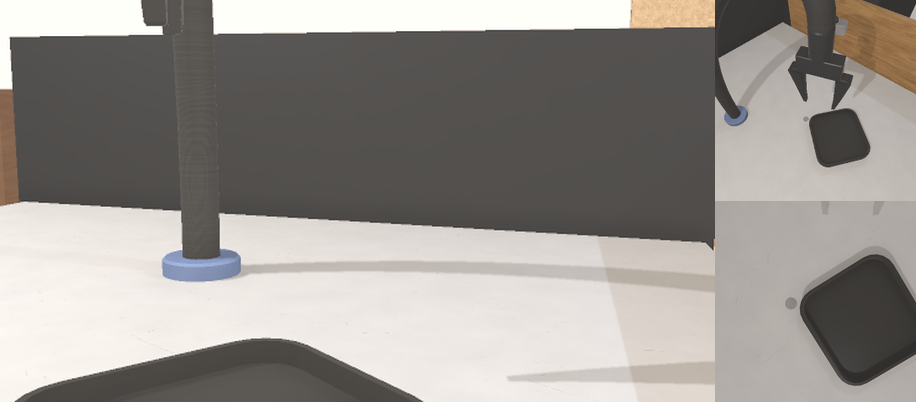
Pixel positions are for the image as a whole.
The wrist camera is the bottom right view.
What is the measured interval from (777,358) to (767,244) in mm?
228

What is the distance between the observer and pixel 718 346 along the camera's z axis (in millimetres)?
421

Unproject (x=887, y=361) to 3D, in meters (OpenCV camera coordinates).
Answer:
(0.145, 0.120, 0.393)

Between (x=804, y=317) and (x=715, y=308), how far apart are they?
0.595 feet

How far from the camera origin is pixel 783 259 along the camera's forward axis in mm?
399

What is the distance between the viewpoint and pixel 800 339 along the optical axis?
407mm

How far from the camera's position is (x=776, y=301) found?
1.330 ft

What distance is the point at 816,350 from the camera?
0.406 m

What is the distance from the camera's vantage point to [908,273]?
0.382 meters

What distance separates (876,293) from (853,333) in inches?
3.62

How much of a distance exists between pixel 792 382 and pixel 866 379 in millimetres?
150

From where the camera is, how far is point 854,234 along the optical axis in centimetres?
38.5

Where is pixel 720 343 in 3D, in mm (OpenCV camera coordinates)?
(-191, 85, 420)

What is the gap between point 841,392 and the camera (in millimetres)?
407
